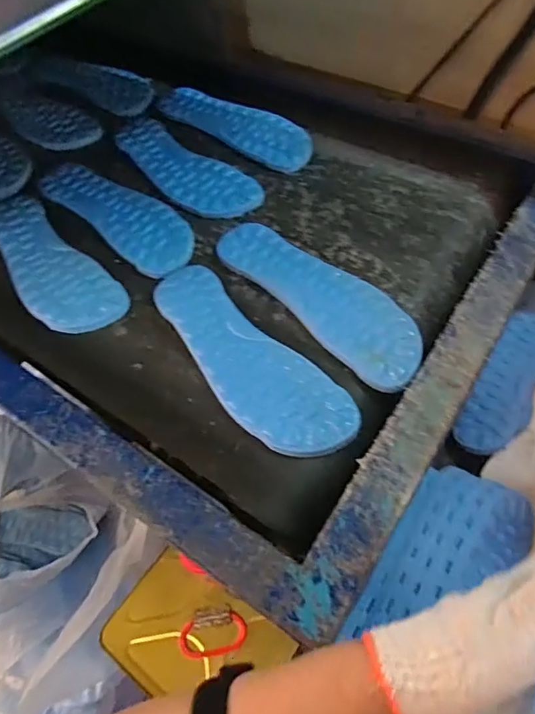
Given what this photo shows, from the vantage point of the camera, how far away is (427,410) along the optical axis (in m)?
0.41

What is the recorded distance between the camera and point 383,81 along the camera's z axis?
0.68m

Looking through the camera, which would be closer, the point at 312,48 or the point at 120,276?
the point at 120,276

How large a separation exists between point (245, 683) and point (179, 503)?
0.494 feet

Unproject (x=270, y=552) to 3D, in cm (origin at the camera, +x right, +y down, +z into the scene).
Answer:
(0.3, 14.3, 37.2)

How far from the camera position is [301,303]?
49.0cm

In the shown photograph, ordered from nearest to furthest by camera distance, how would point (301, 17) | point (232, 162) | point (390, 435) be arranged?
point (390, 435) → point (232, 162) → point (301, 17)

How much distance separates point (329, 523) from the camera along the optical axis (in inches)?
14.93

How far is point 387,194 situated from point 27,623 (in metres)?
0.75

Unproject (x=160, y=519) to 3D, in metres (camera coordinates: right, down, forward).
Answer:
(-0.082, 0.126, 0.396)

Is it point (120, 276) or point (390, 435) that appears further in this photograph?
point (120, 276)

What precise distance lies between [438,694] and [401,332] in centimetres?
29.1

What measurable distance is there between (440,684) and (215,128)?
64.3 centimetres

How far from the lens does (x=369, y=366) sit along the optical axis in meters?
0.45

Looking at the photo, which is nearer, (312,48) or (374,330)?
(374,330)

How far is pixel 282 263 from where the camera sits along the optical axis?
0.52 meters

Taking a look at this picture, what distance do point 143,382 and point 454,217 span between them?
374mm

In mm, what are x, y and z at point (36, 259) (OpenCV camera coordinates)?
(-256, -109, 567)

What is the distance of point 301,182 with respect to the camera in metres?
0.60

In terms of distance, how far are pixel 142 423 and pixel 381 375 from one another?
215 millimetres

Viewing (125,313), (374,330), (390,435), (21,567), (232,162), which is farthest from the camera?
(21,567)

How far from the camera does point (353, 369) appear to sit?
449 mm

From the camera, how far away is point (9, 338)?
20.40 inches
